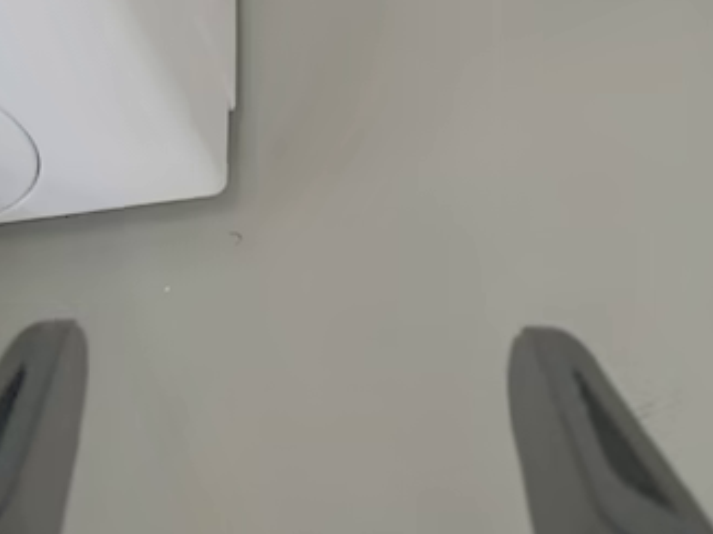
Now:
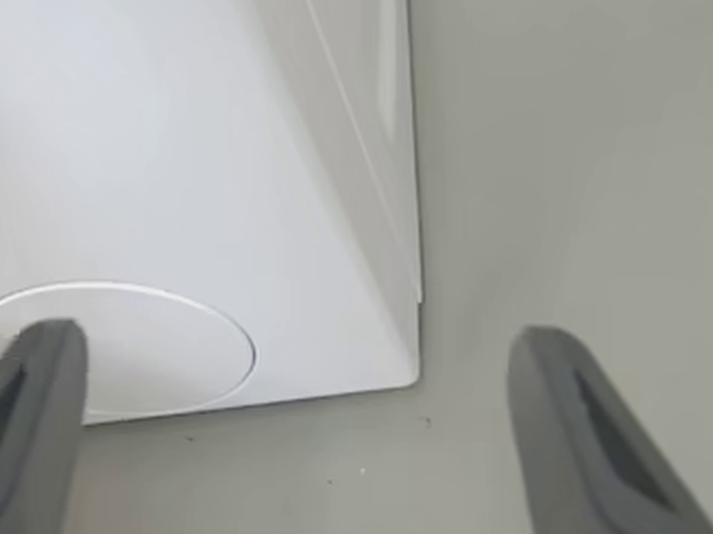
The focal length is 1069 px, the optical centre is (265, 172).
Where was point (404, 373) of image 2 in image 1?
[211, 183]
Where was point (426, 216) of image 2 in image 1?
[248, 17]
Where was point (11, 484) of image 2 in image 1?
on the gripper
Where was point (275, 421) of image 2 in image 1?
[74, 236]
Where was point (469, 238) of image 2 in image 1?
[293, 40]
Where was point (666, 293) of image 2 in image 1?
[496, 97]
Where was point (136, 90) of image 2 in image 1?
out of view
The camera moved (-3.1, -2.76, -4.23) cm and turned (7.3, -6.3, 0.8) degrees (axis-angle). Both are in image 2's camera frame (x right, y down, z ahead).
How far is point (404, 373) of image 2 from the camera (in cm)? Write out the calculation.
Same point in image 1: (211, 183)
Lens distortion: small
With the camera's turn undone = (211, 183) rotated by (-7.3, 6.3, -0.8) degrees = (330, 320)
Parallax in x = 330 − 404 = -74 px
Pixels from centre = 330 − 265 = 65 px
Depth = (focal length × move right − pixels from centre × move ahead) ÷ parallax = (1069 × (-3.1) − 65 × (-4.23)) ÷ (-74) = (-3313.9 − (-274.95)) ÷ (-74) = -3038.95 ÷ (-74) = 41.1 cm
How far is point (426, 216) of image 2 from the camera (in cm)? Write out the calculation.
Same point in image 1: (248, 17)
Lens distortion: small
With the camera's turn undone = (248, 17) rotated by (-7.3, 6.3, -0.8) degrees = (364, 153)
Parallax in y = 153 − 216 = -63 px
Pixels from centre = 153 − 172 = -19 px
Depth = (focal length × move down − pixels from centre × move ahead) ÷ parallax = (1069 × (-2.76) − (-19) × (-4.23)) ÷ (-63) = (-2950.44 − 80.37) ÷ (-63) = -3030.81 ÷ (-63) = 48.1 cm
